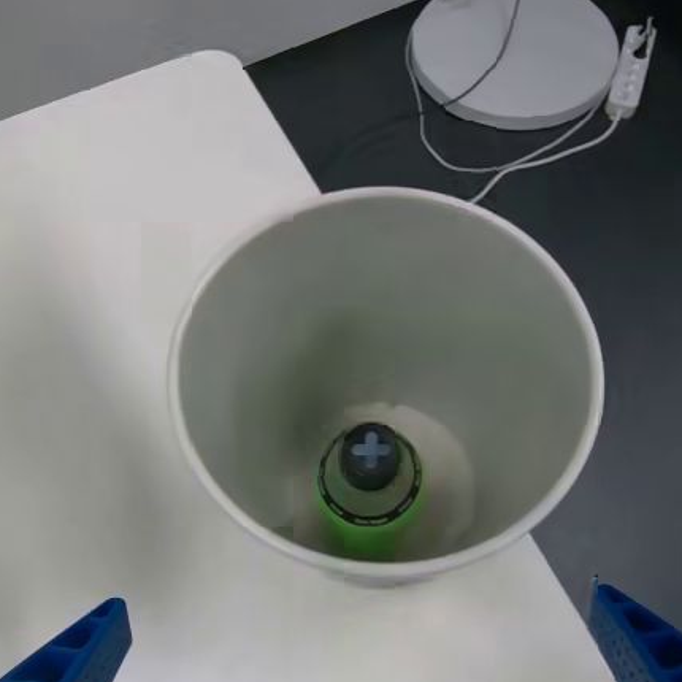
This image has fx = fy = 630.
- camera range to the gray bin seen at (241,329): 365 mm.
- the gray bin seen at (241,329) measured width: 205 mm.
